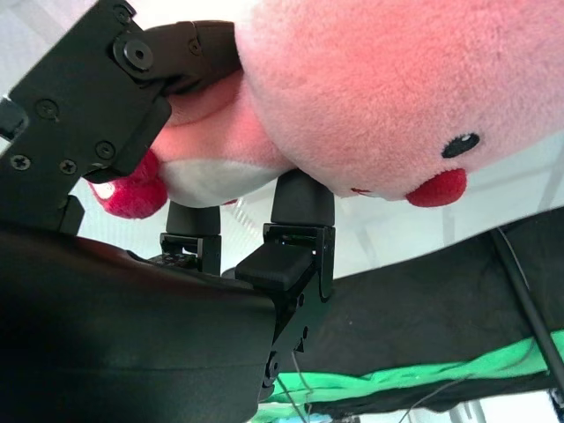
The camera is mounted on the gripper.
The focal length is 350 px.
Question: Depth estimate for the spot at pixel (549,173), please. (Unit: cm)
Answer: 29.5

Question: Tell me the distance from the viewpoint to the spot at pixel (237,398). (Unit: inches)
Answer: 3.2

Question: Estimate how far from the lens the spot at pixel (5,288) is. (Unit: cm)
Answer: 4.8

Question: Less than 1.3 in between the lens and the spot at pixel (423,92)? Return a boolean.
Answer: False

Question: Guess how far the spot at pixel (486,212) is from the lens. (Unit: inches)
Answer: 13.4

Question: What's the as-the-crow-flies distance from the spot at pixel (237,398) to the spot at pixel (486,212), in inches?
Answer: 13.3

